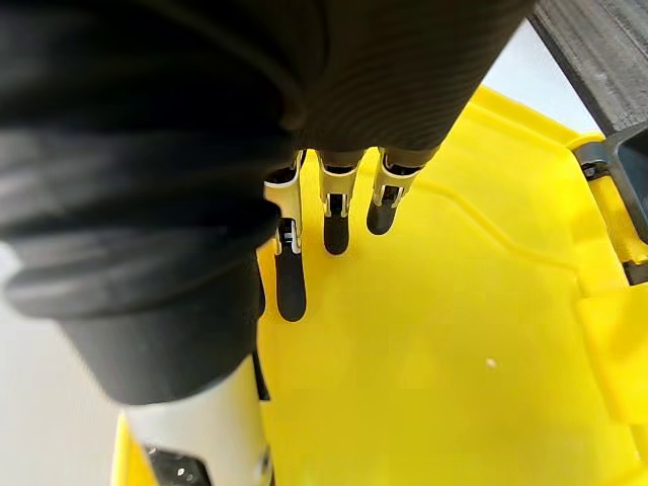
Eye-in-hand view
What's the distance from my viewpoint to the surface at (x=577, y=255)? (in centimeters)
Approximately 27.2 cm.

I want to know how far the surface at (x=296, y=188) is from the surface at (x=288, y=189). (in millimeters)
Roughly 5 mm.

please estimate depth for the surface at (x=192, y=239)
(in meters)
0.048 m or so.

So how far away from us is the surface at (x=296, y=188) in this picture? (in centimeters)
Depth: 13.3 cm.

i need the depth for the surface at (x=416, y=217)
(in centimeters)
21.5 cm or so.

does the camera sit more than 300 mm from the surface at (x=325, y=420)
No

